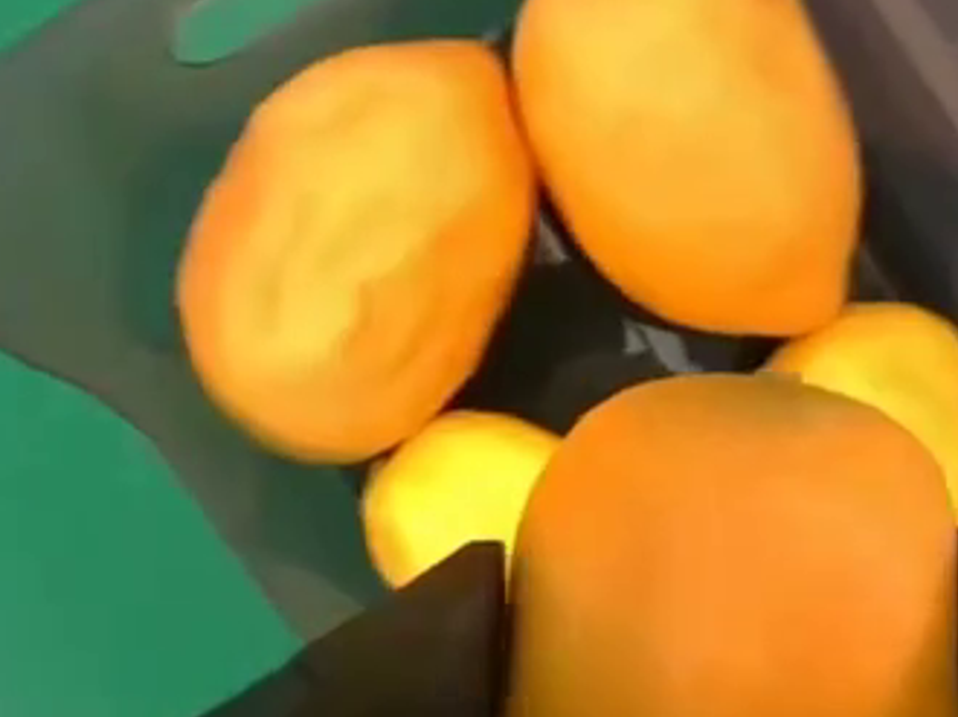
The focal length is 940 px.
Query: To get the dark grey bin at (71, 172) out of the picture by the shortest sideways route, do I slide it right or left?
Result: left
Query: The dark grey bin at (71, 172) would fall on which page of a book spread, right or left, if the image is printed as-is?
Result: left
